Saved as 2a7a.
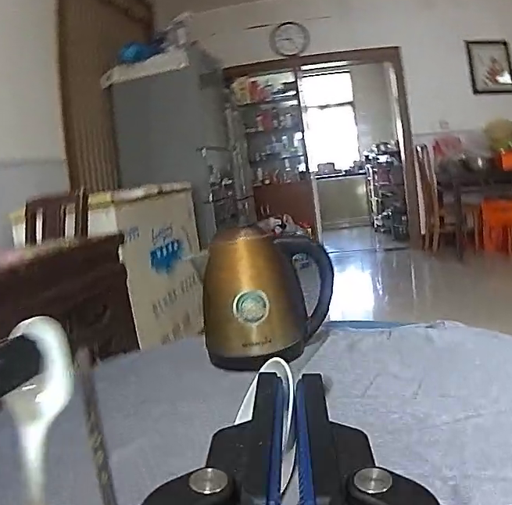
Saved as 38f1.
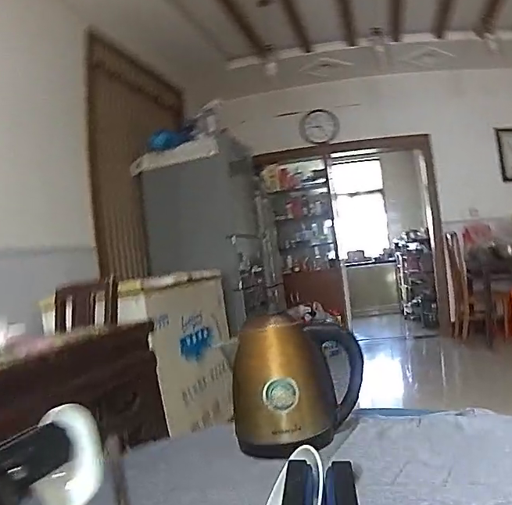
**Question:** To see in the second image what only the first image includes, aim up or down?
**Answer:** down

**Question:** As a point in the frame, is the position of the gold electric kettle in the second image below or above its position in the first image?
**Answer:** below

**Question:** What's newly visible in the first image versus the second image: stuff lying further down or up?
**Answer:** down

